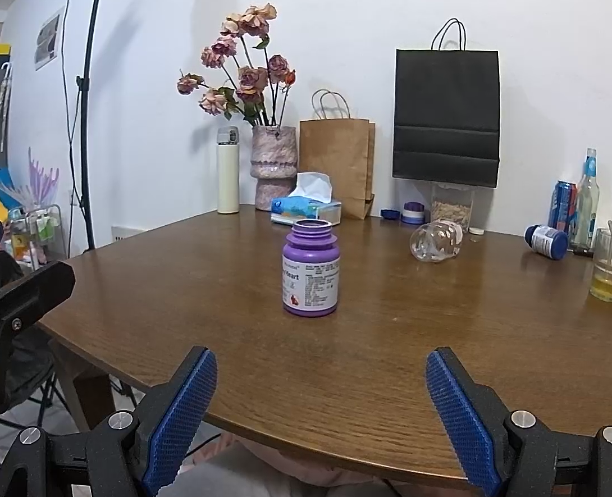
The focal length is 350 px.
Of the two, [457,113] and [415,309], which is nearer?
[415,309]

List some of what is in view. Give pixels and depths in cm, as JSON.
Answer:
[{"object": "purple bottle", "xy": [310, 268], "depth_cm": 35.5}]

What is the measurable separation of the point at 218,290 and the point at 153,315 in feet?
0.317

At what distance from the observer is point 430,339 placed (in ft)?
1.067

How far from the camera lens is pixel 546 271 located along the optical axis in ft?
1.701

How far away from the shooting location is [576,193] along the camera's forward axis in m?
0.665

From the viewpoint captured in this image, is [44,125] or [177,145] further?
[44,125]

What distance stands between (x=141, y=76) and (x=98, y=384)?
1153 millimetres

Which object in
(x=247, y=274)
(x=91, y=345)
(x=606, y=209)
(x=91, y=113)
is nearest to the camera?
(x=91, y=345)

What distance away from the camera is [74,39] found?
1.252 m

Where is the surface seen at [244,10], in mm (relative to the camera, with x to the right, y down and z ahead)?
(-207, -768, 913)

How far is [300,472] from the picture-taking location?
374mm

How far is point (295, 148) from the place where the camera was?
918mm

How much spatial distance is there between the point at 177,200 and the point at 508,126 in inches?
43.35

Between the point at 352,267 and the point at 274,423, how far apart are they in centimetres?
33.1

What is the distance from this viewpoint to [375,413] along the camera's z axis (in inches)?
9.02

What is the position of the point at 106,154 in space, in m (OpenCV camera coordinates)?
(-0.891, -0.419, 1.316)

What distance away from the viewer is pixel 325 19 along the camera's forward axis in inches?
32.74
